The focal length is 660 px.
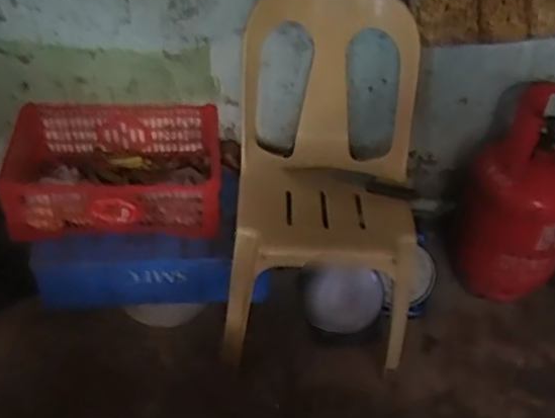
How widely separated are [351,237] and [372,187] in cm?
16.6

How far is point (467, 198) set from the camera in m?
1.51

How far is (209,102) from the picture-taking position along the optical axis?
5.255 feet

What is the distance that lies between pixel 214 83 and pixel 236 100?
0.06m

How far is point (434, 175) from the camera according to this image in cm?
176.3

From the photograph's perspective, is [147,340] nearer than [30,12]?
No

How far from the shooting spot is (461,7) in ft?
4.38

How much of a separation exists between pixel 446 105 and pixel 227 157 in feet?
1.80

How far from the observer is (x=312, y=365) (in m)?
1.54

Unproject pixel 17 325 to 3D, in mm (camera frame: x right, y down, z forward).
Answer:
(-616, 280, 1588)

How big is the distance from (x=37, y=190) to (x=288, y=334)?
0.65 metres

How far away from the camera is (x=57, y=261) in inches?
54.47

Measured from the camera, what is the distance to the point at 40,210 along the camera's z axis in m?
1.41

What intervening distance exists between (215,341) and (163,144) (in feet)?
1.67

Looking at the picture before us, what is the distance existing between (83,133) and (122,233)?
35.4cm

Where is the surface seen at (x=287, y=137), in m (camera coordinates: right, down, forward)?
(0.028, -0.174, 1.634)

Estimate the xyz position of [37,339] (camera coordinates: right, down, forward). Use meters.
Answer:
(-0.564, 0.311, 1.570)

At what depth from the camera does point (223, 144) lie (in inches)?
64.49

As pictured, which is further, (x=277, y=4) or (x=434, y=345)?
(x=434, y=345)

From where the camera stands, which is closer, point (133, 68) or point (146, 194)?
point (146, 194)

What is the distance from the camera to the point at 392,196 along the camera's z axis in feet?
4.72
